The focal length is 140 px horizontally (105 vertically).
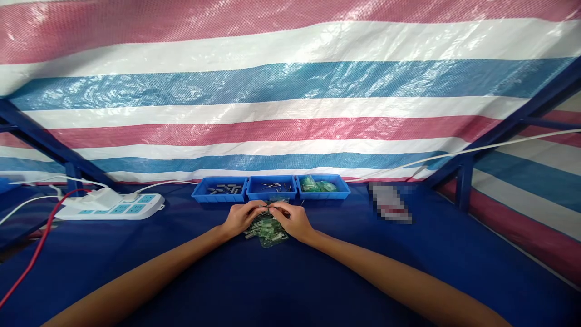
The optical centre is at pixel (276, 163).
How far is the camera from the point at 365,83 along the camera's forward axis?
0.941ft

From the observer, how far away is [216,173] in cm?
47.4

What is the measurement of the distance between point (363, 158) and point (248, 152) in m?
0.340

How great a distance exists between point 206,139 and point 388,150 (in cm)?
49.2

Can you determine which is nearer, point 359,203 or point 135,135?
point 135,135

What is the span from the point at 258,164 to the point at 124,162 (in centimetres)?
43.6

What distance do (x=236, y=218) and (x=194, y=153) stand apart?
0.260 m

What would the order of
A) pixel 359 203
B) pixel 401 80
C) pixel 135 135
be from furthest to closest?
pixel 359 203 → pixel 135 135 → pixel 401 80

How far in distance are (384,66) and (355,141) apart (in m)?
0.200

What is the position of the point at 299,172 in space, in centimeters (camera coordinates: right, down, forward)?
(7.6, 3.9, 46.1)

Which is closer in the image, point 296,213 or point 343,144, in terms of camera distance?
point 296,213

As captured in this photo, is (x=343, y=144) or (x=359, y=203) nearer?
(x=343, y=144)

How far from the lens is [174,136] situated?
36.7cm

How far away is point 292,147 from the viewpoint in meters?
0.396

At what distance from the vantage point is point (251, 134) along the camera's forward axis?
0.367 m

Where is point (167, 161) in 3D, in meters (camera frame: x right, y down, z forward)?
(-0.331, -0.005, 0.429)

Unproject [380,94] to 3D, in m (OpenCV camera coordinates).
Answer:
(0.222, -0.194, 0.303)

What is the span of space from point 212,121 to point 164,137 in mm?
163

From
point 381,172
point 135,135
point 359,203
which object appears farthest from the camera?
point 359,203

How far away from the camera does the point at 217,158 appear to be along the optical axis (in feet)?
1.417

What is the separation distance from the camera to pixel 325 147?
15.71 inches

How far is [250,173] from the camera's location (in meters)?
0.467

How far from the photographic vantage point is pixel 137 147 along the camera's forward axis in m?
0.391
